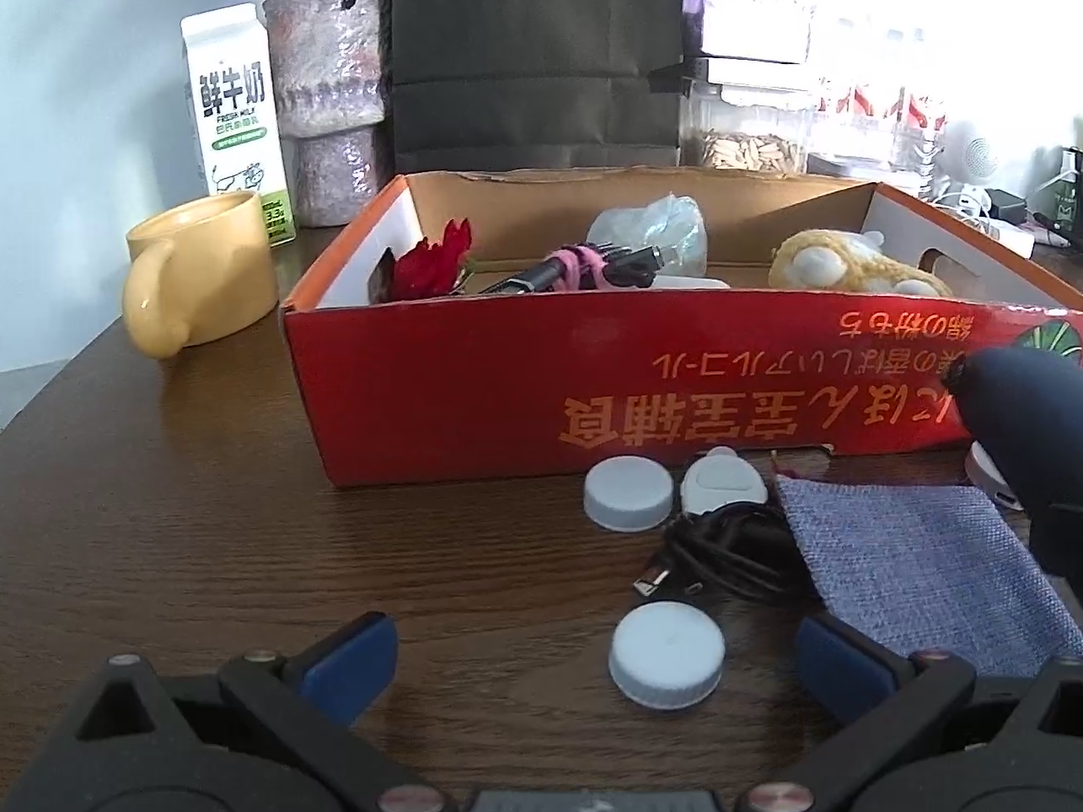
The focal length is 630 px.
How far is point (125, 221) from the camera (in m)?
0.590
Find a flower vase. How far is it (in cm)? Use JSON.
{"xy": [328, 27], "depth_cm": 41.2}
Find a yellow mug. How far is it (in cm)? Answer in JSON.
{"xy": [201, 278], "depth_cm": 30.8}
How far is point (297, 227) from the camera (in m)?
0.544
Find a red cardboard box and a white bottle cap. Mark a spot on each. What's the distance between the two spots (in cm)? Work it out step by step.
Red cardboard box: pixel (458, 384), depth ~ 19.7 cm
White bottle cap: pixel (665, 663), depth ~ 15.2 cm
Offset across the image ~ 9.7 cm
Depth offset = 19.7 - 15.2 = 4.5 cm
Total distance = sqrt(offset across the image**2 + depth offset**2) = sqrt(9.7**2 + 4.5**2) = 10.7 cm
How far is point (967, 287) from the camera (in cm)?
30.5
